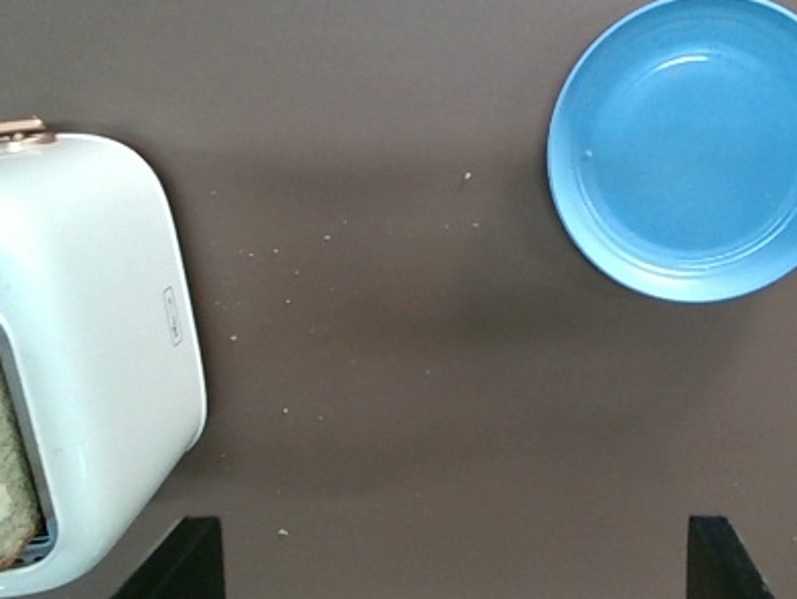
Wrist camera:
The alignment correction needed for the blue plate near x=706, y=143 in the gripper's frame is 13.9 centimeters to the right and 8.9 centimeters up.
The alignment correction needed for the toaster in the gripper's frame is 21.4 centimeters to the left and 4.3 centimeters up.
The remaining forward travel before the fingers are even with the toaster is 21.4 centimeters.
